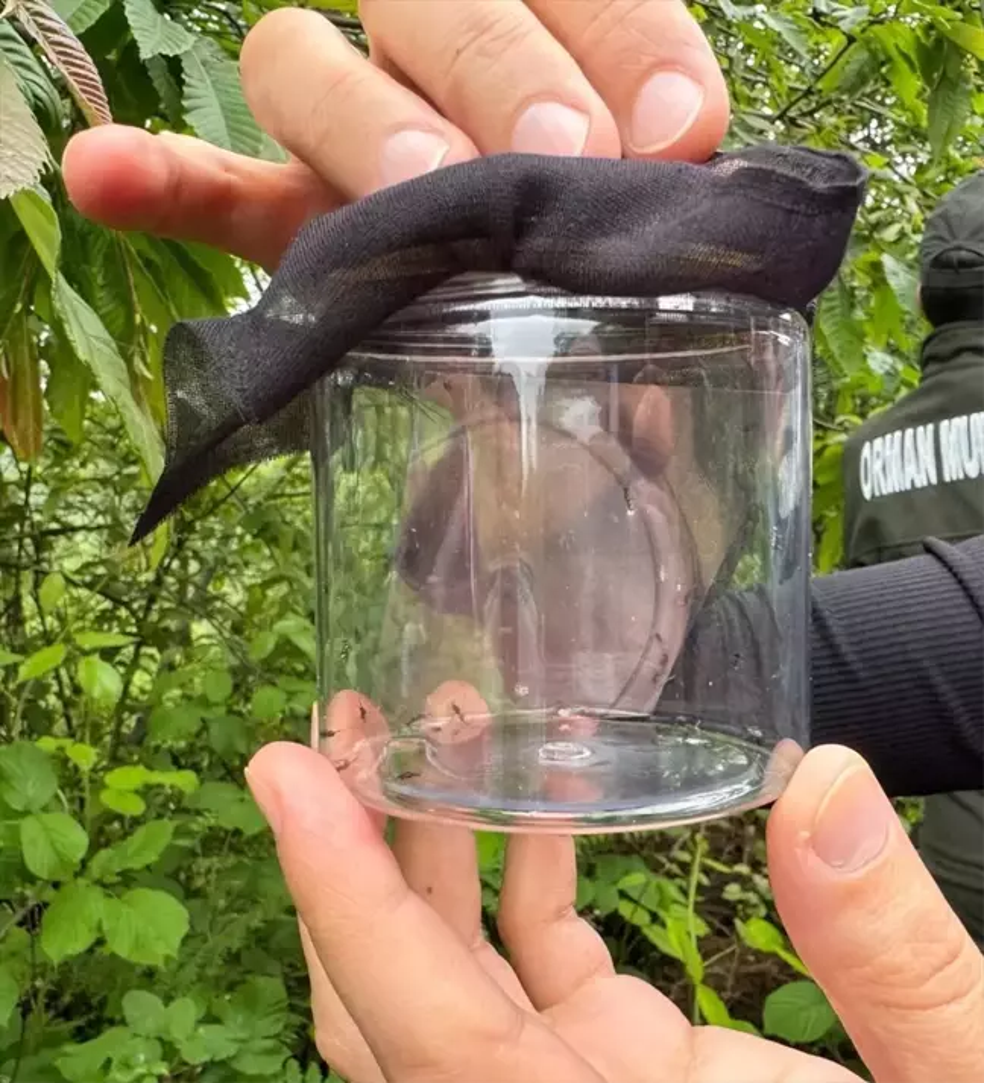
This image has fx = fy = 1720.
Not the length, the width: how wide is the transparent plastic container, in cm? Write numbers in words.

Eight centimetres

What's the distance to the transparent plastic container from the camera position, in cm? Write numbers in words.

Thirty centimetres

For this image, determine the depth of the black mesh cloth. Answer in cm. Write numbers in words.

Twenty-three centimetres

